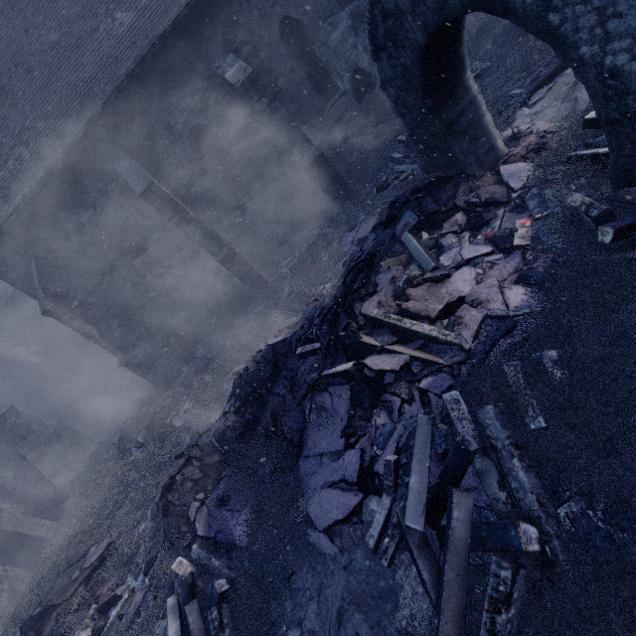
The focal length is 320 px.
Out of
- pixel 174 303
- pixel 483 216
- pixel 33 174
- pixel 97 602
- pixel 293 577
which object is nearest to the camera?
pixel 293 577

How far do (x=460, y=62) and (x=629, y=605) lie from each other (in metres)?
7.08

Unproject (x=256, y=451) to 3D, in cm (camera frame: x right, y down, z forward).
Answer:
(-106, 233, 554)

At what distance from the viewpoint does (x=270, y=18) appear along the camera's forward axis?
966cm

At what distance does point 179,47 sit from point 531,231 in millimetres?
10851

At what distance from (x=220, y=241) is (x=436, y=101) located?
7.30 metres

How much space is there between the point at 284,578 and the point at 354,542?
1.14 metres

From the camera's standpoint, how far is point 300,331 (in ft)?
23.6

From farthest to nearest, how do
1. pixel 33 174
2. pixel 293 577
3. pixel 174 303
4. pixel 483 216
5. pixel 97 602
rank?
1. pixel 174 303
2. pixel 33 174
3. pixel 97 602
4. pixel 483 216
5. pixel 293 577

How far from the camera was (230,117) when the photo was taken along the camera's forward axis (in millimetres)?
10328

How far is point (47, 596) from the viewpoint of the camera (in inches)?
282

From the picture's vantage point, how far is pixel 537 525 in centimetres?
264

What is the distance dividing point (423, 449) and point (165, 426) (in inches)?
318

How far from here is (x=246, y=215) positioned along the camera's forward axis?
37.9 feet

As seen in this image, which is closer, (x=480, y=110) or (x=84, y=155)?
(x=480, y=110)

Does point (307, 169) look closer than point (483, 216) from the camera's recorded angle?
No

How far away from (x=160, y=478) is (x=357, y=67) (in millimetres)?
12385

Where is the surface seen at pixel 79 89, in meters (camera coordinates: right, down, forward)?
(-7.02, -6.72, 9.38)

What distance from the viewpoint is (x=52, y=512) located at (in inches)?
504

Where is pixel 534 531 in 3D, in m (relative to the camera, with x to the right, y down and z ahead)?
(1.70, 1.67, 2.49)

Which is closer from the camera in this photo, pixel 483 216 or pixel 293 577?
pixel 293 577

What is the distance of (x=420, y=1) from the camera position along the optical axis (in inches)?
163

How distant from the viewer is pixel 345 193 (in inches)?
426
